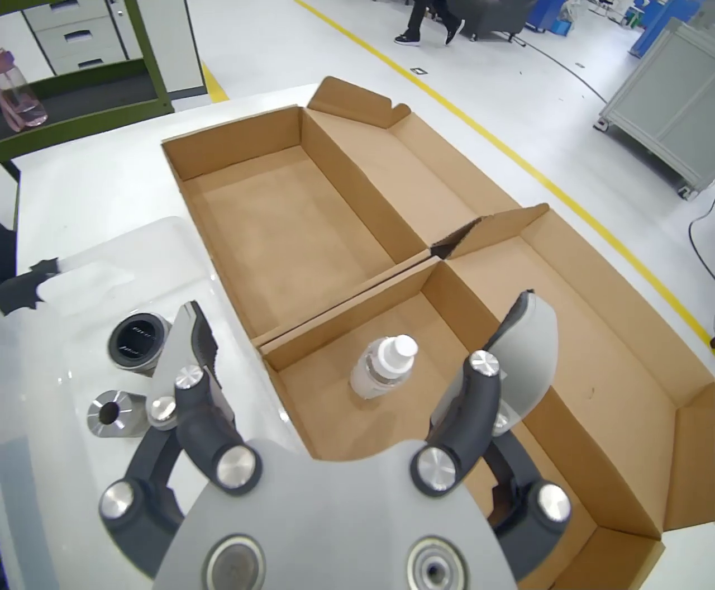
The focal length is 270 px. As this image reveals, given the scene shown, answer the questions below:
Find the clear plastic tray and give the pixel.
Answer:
[112, 252]

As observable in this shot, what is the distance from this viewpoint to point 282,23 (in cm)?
204.6

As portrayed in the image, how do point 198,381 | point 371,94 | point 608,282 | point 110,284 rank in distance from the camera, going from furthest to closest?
point 371,94 → point 608,282 → point 110,284 → point 198,381

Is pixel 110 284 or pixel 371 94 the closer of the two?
pixel 110 284

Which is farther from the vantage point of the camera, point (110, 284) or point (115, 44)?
point (115, 44)

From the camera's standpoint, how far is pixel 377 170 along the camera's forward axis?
1.207 feet

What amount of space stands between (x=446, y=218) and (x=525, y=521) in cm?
35.8

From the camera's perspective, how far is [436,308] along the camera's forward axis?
0.33 meters

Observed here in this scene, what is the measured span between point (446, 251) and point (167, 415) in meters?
0.28

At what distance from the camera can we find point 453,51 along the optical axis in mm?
2234

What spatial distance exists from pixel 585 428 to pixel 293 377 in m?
0.28

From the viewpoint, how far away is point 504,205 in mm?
429

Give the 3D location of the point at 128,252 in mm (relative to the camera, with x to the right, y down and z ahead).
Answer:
(-205, -29, 241)

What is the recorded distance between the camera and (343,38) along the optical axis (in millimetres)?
2036

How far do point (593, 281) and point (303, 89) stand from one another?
0.62 metres

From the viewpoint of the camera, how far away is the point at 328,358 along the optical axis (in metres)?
0.29

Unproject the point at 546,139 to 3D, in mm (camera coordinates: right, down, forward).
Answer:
(1317, -975, 1718)

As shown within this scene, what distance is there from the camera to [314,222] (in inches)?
14.88

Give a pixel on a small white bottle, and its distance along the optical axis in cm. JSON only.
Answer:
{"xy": [384, 366], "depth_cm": 18.5}
